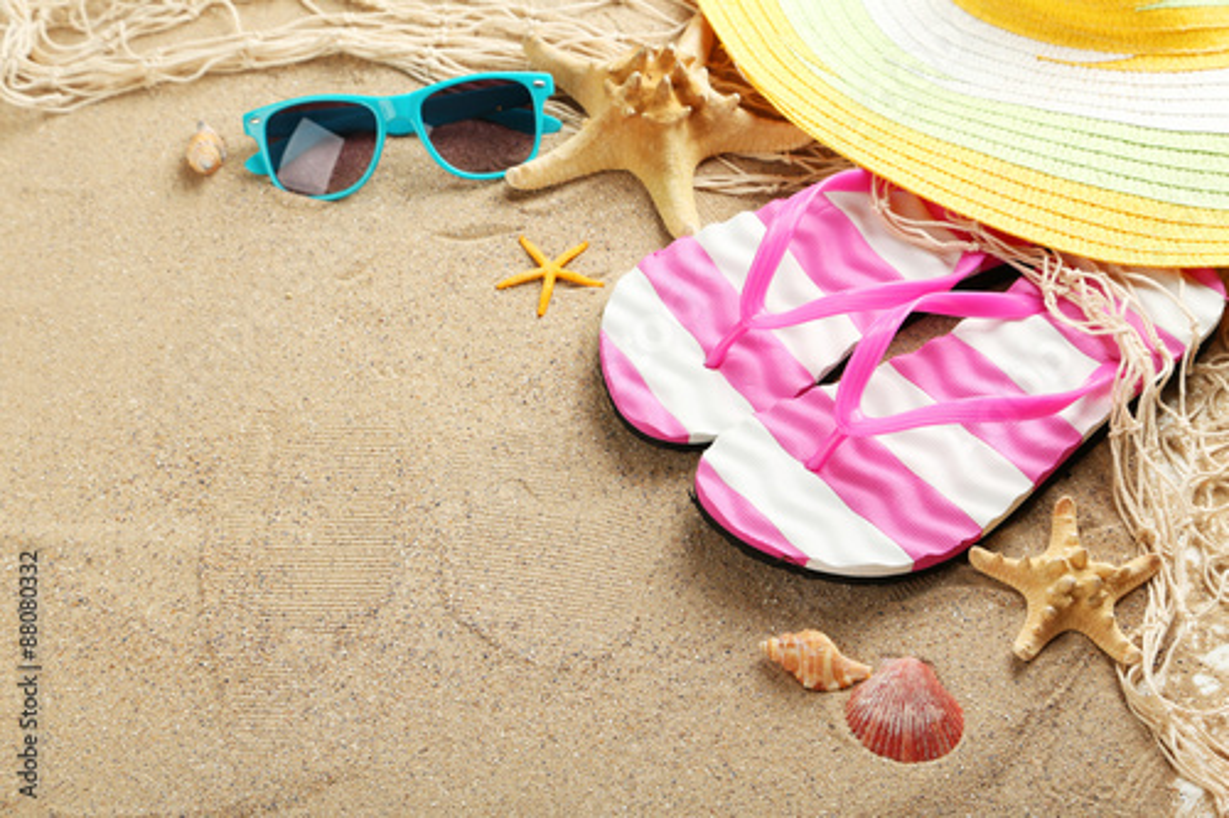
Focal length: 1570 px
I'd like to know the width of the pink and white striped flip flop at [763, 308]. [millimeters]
77
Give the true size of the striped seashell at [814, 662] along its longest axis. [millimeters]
41
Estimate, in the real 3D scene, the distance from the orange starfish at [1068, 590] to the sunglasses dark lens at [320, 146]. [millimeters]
386
